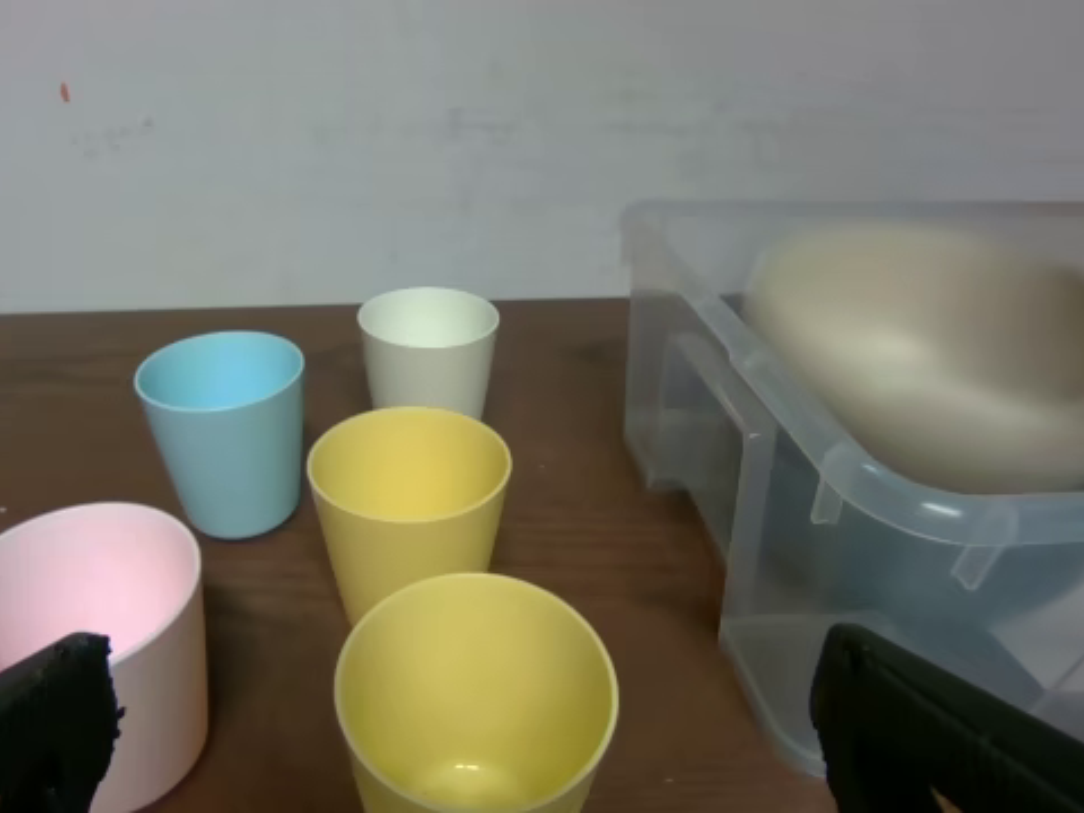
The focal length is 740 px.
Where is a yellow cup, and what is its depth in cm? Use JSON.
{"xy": [407, 466], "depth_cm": 31.8}
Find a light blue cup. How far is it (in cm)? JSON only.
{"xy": [222, 382], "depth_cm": 36.4}
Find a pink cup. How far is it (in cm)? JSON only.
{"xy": [91, 567], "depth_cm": 25.8}
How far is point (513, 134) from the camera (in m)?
0.541
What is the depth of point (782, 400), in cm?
22.3
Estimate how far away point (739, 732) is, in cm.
27.4
